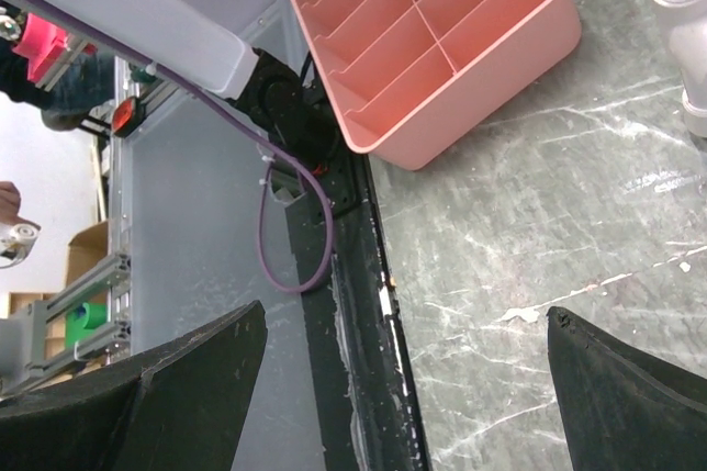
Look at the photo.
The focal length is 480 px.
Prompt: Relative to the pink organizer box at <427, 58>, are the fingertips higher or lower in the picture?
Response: In the picture, the fingertips appear lower than the pink organizer box at <427, 58>.

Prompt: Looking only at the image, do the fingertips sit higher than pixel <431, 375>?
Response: Yes.

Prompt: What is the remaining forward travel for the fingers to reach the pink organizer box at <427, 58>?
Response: The pink organizer box at <427, 58> is 0.399 m ahead.

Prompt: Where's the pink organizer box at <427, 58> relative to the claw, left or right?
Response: Right, no doubt.

